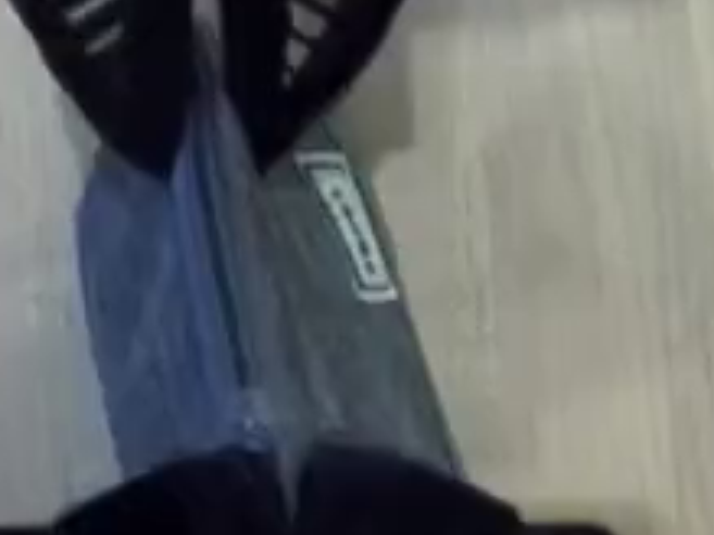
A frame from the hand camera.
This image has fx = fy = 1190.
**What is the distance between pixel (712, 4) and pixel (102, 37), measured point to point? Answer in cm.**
19.2 cm

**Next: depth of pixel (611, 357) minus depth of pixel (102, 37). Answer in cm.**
10.6 cm

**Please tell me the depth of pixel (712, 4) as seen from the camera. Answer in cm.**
34.2 cm

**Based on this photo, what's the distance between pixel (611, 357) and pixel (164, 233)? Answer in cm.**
14.1 cm

